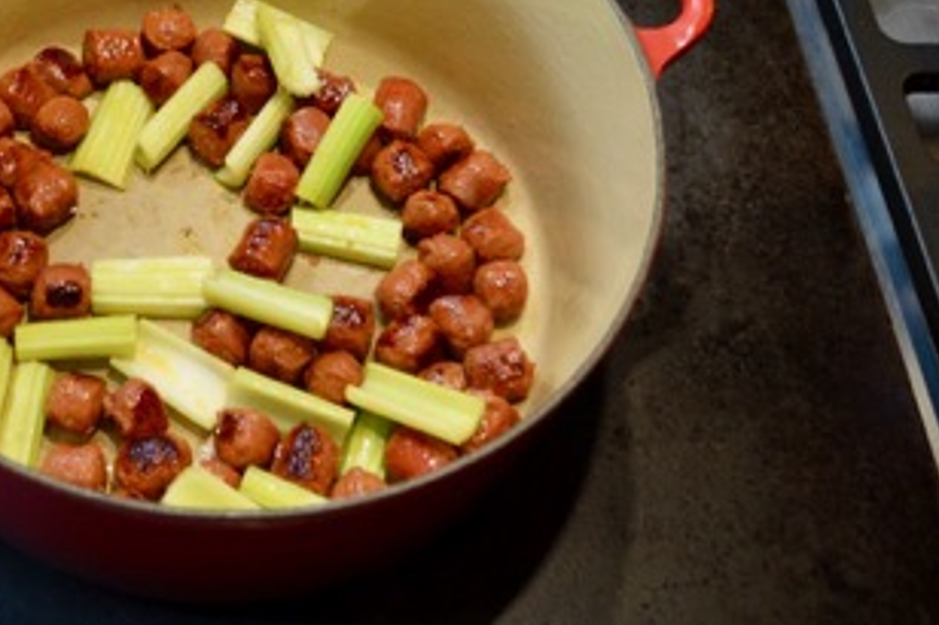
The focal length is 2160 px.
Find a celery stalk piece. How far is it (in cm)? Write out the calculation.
Position in the image: (416, 403)
Endpoints: (349, 388), (477, 422)
Apparent size = √((477 − 349)² + (422 − 388)²) = 132 px
Actual size ≈ 4.7 cm
Distance = focal length × actual size ÷ apparent size = 2160 × 4.7 ÷ 132 = 76.9 cm
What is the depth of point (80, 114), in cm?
84.5
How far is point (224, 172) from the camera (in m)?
0.846
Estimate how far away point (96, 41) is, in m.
0.859
